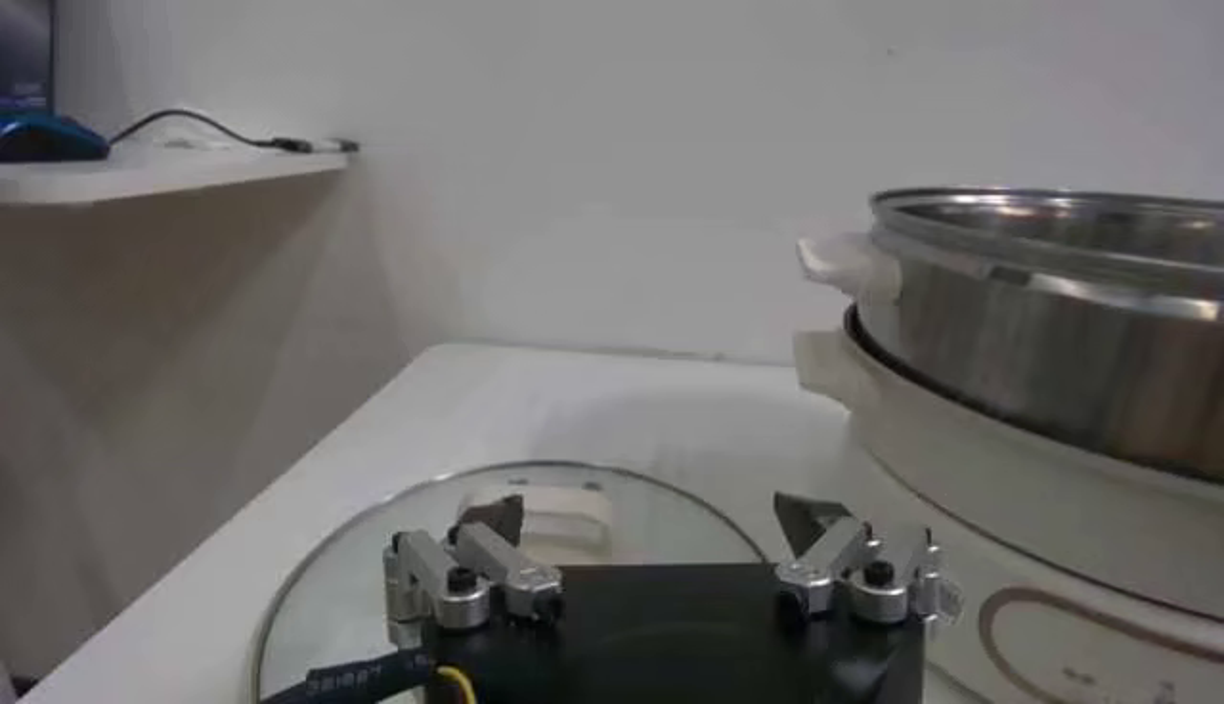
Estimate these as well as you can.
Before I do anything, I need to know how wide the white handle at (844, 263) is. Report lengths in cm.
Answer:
Looks like 4.5cm.
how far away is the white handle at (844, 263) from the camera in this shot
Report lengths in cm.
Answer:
31.5cm from the camera.
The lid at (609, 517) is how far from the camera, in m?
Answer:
Close to 0.323m.
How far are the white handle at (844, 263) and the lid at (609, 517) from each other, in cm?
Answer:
Around 17.5cm, point to point.
